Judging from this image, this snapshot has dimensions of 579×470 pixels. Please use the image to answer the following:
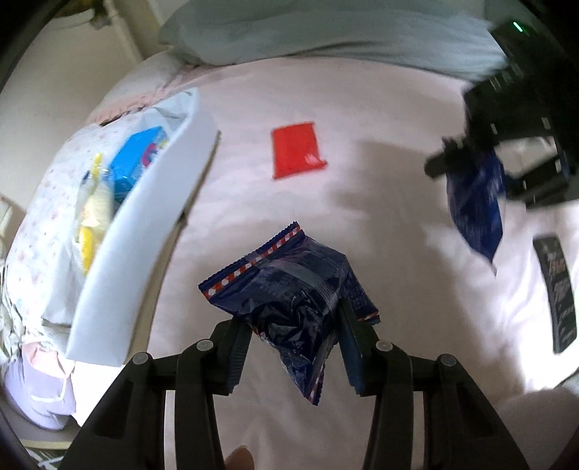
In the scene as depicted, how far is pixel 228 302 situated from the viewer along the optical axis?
0.311 ft

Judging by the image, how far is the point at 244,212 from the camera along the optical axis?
0.788 feet

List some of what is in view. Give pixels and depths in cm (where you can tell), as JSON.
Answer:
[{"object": "red packet", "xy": [297, 150], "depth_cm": 26.9}, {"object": "white box", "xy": [144, 231], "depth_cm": 17.7}, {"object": "grey-green pillow", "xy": [325, 32]}, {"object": "dark blue snack packet", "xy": [289, 285], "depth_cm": 10.0}]

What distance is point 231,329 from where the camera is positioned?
0.088m

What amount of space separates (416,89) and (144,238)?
0.545m

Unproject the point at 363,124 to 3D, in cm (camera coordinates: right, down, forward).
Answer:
(10.4, -18.4, 28.6)

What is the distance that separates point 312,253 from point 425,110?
0.381m

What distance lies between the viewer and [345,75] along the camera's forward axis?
14.79 inches

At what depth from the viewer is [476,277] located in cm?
16.9

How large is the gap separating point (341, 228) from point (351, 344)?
148 millimetres

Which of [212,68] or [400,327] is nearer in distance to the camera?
[400,327]

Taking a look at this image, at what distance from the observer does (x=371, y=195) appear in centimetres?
22.7

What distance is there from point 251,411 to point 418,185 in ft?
0.954

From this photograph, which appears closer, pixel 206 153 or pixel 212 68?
pixel 206 153

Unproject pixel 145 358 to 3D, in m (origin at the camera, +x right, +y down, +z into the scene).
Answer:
(-0.057, 0.043, 0.063)

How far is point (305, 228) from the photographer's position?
0.723 feet

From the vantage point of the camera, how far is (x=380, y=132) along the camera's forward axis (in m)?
0.273

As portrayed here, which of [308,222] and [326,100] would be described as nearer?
[308,222]
